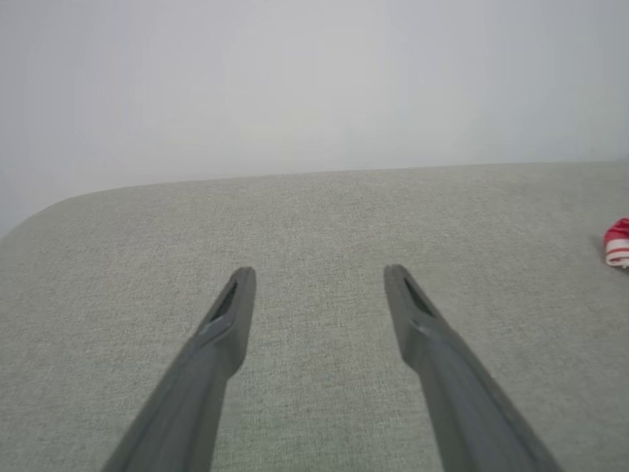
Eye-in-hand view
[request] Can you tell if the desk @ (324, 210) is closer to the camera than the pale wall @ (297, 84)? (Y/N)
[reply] Y
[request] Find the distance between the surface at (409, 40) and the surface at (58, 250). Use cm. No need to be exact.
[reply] 51 centimeters
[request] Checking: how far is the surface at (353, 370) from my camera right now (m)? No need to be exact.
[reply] 0.19 meters
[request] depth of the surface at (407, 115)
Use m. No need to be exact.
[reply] 0.54 meters
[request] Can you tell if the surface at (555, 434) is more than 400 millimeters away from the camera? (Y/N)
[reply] N
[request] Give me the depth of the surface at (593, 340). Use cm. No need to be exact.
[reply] 19 centimeters
